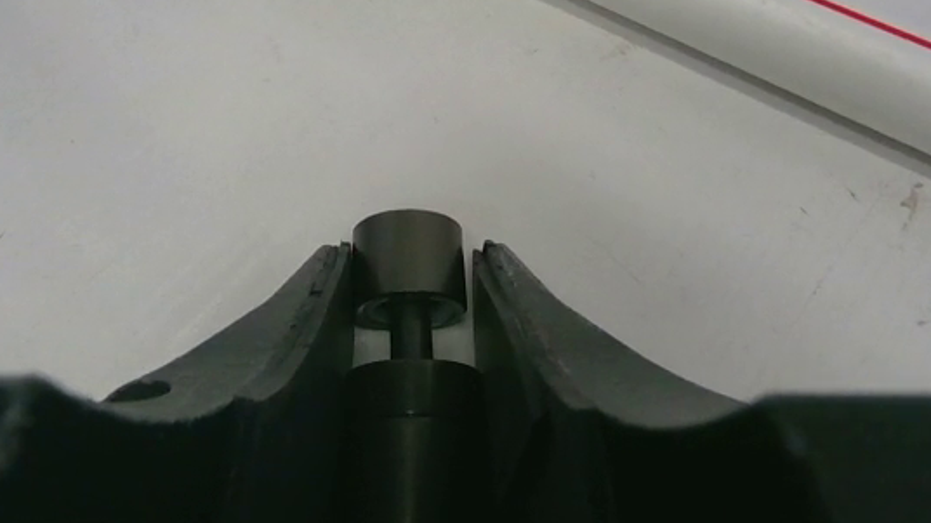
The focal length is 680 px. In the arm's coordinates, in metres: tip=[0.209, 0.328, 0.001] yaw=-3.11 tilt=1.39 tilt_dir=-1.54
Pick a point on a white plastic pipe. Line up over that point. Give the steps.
White plastic pipe: at (884, 77)
Where the gripper would land: (416, 260)
Gap right in the image ≈ 0.111 m
Gap up in the image ≈ 0.042 m
Image right, in the arm's axes = (cos(yaw), sin(yaw)) = (cos(-3.11), sin(-3.11)) = (-1.000, -0.032)
Image up, in the arm's axes = (-sin(yaw), cos(yaw)) = (0.032, -1.000)
Move = gap right · image right + gap up · image up = 0.111 · (-1.000, -0.032) + 0.042 · (0.032, -1.000) = (-0.110, -0.046) m
Goal = tip + move = (0.209, 0.328) + (-0.110, -0.046) = (0.099, 0.282) m
Distance to move = √((-0.110)² + (-0.046)²) = 0.119 m
Lined up before the move (within 0.02 m)? 0.119 ≥ 0.02, so no
